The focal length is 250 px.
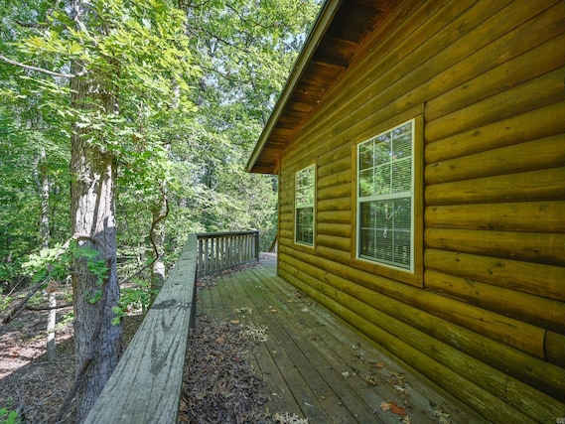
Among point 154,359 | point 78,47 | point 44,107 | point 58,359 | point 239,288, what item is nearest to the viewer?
point 154,359

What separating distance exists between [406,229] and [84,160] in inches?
190

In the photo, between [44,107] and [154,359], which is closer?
[154,359]

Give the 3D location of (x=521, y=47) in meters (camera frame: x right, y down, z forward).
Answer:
(1.56, -1.08, 1.72)

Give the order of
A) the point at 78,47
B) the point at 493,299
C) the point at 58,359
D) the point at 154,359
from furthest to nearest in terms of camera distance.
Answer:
the point at 58,359
the point at 78,47
the point at 493,299
the point at 154,359

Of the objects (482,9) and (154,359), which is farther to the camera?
(482,9)

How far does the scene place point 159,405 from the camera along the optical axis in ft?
2.49

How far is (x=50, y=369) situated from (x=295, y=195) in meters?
8.91

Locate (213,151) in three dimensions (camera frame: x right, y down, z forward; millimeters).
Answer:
(-2576, -2257, 9181)

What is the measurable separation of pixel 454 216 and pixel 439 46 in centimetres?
154

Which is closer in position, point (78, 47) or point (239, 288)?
point (78, 47)

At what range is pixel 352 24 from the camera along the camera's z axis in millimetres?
3224

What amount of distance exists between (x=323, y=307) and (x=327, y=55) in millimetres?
3846

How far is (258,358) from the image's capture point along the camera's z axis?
2.64m

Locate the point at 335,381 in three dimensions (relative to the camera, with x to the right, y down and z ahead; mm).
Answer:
(469, 1538, 2294)

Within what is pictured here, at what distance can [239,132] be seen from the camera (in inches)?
371

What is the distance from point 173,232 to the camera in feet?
28.9

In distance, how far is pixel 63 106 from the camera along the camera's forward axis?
319 cm

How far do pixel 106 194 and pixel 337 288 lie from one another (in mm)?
4089

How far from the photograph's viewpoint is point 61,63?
11.1ft

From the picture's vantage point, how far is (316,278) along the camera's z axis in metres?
4.47

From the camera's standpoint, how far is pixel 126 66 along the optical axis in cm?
345

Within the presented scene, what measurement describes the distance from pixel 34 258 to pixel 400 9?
525cm
